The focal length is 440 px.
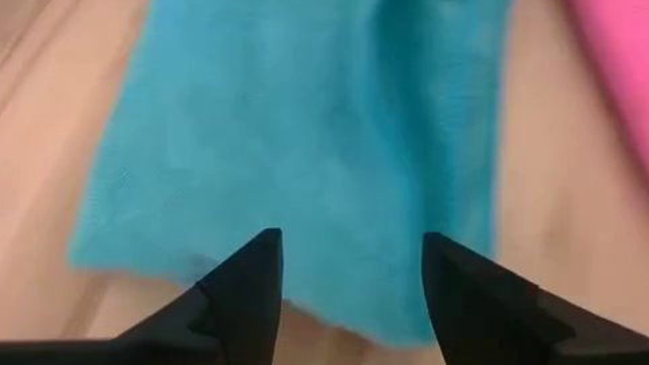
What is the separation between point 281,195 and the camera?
0.544 feet

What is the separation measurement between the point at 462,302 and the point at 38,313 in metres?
0.16

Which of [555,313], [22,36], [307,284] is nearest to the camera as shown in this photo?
[555,313]

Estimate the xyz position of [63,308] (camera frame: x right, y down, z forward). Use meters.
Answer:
(-0.099, 0.047, 0.160)

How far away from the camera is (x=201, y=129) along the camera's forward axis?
0.17m

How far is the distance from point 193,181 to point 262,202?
28mm

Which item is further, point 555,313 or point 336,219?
point 336,219

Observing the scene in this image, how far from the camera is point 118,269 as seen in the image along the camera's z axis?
16.4 centimetres

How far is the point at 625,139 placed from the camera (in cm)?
18.7

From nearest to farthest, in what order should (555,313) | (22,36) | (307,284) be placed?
(555,313)
(307,284)
(22,36)

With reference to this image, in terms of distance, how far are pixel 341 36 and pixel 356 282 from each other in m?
0.10

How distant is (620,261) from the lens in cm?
17.4

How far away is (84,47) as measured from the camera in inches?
7.38

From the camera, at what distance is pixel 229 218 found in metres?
0.16

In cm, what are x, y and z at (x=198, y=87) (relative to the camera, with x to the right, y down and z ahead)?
(-5.1, -3.9, 17.4)

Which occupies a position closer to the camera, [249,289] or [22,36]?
[249,289]

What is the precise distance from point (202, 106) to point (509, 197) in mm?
130

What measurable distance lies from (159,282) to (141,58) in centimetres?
9.2

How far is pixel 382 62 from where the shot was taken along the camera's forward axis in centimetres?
17.3

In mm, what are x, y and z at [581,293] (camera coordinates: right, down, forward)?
(100, 43, 170)

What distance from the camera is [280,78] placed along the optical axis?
0.576ft

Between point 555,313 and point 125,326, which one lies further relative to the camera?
point 125,326

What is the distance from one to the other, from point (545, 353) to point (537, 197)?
0.434 ft
